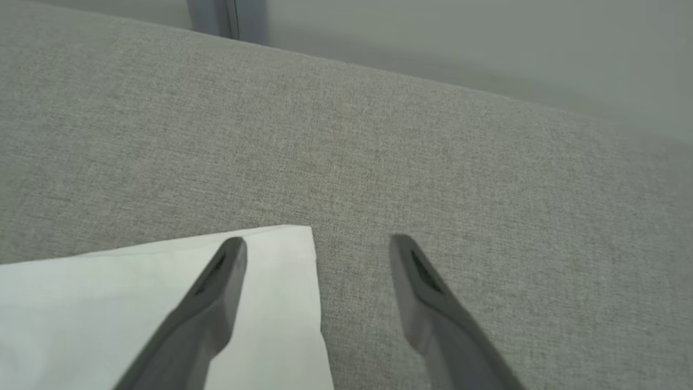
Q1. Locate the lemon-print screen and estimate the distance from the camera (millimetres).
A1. Not in the image

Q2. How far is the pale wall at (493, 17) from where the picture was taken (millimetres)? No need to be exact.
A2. 449

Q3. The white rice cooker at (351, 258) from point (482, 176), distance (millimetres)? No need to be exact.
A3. Can't see any white rice cooker

